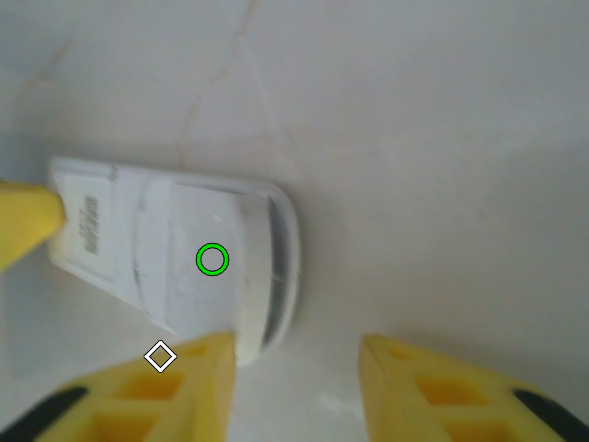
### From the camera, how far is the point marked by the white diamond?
Roughly 0.08 m.

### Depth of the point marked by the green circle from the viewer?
Roughly 0.11 m.

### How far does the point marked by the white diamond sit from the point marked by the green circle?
Roughly 0.03 m.

